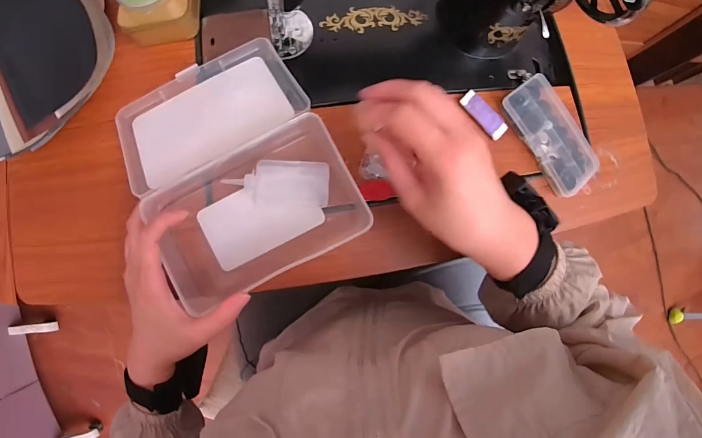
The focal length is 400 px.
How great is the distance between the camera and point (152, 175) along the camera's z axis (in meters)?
0.319

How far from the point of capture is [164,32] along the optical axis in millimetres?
323

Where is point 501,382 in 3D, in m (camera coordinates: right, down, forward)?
(0.092, 0.102, 0.220)

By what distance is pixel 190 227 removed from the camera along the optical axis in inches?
13.85

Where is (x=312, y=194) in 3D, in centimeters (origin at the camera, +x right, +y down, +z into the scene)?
(-3.5, -2.2, 36.2)

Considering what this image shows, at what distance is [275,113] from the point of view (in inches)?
13.20

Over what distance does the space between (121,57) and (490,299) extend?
0.441 m

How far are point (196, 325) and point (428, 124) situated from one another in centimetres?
23.1

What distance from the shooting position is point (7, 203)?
1.048 ft

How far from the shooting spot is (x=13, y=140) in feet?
0.869

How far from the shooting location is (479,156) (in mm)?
249

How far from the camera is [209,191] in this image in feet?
1.175

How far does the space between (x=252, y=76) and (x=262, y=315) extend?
342mm

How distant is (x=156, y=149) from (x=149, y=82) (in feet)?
0.260

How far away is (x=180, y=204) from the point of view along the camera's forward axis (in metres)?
0.352

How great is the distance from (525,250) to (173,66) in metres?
0.362

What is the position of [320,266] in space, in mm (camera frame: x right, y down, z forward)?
(-27, 44, 365)
